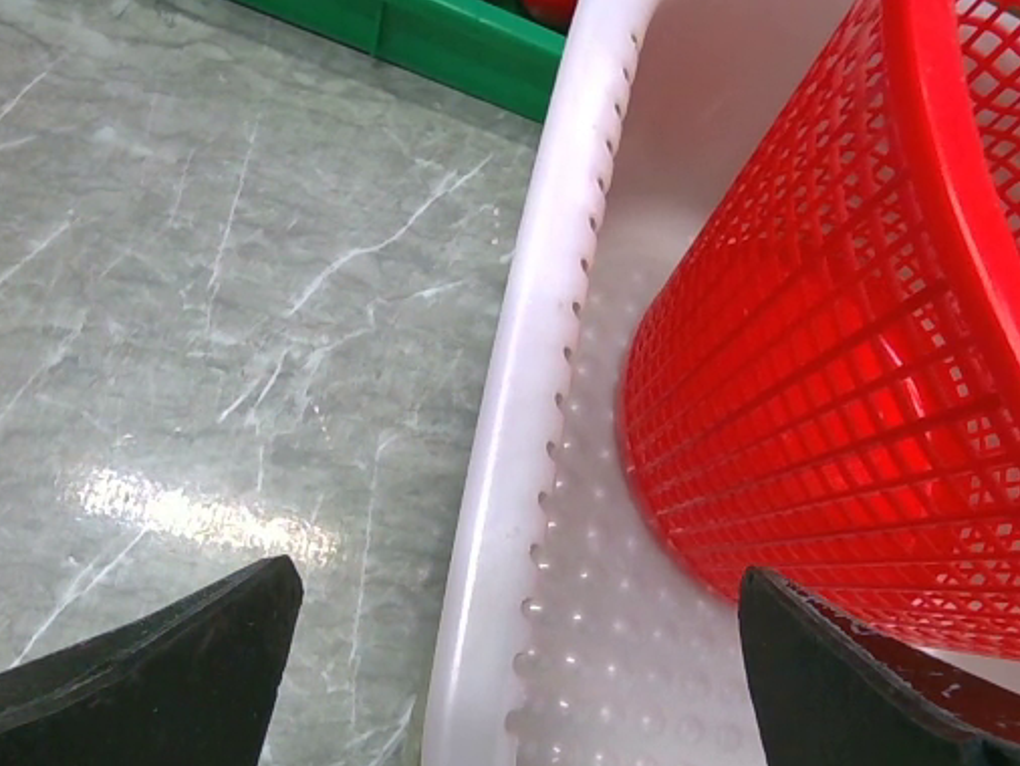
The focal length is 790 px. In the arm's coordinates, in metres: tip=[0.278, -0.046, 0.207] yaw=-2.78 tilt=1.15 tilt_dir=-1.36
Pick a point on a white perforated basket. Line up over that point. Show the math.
White perforated basket: at (511, 605)
Going straight down, the gripper lands at: (502, 585)
Gap right in the image ≈ 0.003 m
Gap up in the image ≈ -0.004 m
Image right, in the arm's axes = (cos(yaw), sin(yaw)) = (cos(-2.78), sin(-2.78)) = (-0.935, -0.354)
Image up, in the arm's axes = (-sin(yaw), cos(yaw)) = (0.354, -0.935)
Move = gap right · image right + gap up · image up = 0.003 · (-0.935, -0.354) + (-0.004) · (0.354, -0.935) = (-0.004, 0.003) m
Target = tip + move = (0.278, -0.046) + (-0.004, 0.003) = (0.274, -0.043) m
Distance to move = √((-0.004)² + 0.003²) = 0.005 m
Lined up before moving (within 0.02 m)? 0.005 < 0.02, so yes
